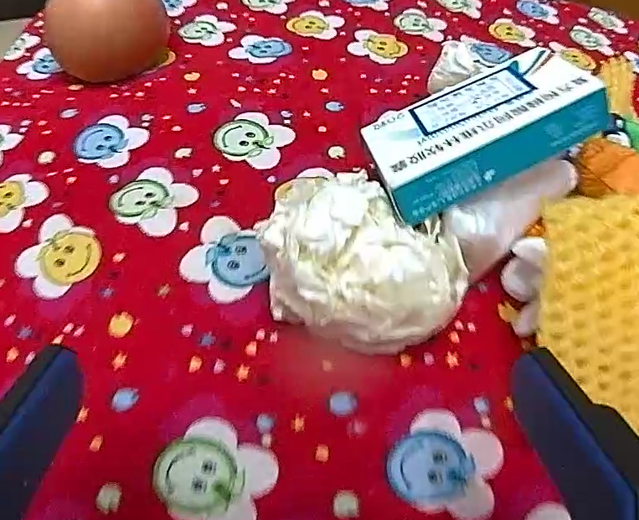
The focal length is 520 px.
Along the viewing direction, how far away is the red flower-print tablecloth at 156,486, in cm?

14.5

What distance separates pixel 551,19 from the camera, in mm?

347

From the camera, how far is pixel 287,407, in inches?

6.5

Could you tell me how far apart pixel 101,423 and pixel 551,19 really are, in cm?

40.3

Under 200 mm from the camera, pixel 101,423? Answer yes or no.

Yes

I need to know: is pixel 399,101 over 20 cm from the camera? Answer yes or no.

Yes

